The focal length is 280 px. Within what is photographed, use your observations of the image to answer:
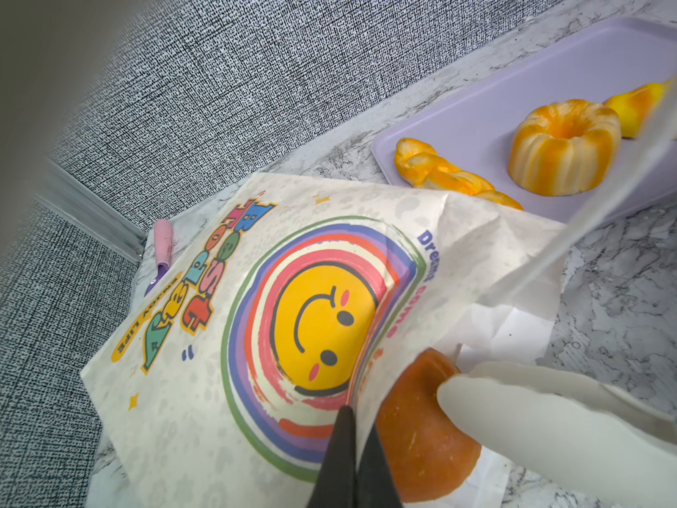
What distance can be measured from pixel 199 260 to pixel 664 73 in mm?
523

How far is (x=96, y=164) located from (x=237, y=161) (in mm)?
218

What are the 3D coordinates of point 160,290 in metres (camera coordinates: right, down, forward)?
(-0.129, 0.025, 0.213)

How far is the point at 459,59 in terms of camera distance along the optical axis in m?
0.487

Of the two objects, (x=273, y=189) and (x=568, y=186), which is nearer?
(x=273, y=189)

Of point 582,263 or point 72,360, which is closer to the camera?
point 582,263

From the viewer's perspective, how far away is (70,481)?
0.339 metres

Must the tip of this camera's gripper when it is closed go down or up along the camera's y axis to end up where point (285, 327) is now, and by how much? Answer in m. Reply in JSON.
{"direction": "up", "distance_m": 0.020}

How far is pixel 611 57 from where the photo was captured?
355 millimetres

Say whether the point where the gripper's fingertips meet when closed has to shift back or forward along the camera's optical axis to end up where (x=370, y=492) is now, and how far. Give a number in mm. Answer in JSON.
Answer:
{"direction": "back", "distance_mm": 33}

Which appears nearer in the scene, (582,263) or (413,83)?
(582,263)

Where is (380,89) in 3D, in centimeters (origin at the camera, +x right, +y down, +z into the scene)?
(7.7, -27.8, 51.7)

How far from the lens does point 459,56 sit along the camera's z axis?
0.513 meters

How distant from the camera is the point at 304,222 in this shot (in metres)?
0.173

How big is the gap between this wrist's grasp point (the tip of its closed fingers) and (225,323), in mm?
89

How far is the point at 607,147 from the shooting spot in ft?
0.810

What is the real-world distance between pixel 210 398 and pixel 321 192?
0.125 meters

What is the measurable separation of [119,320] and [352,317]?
524 millimetres

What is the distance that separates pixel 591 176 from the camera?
25.9 cm

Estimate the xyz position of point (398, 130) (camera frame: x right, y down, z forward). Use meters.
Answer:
(0.092, -0.173, 0.426)

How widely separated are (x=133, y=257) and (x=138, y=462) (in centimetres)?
51.4

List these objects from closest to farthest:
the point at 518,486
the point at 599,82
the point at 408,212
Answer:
the point at 408,212, the point at 518,486, the point at 599,82

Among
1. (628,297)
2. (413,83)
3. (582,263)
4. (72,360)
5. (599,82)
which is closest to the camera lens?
(628,297)

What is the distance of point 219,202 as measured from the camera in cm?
51.1

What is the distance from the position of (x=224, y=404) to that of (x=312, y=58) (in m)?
0.494

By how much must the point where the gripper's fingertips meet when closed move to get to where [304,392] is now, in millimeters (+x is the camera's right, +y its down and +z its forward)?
(-17, 1, 26)

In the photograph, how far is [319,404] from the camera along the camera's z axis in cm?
11.2
